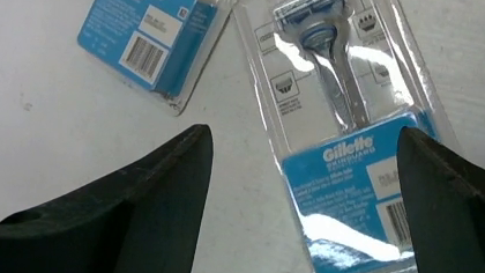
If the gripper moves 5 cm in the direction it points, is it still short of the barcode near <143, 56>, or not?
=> Yes.
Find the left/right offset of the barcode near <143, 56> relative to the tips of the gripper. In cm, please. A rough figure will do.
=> 10 cm to the left.
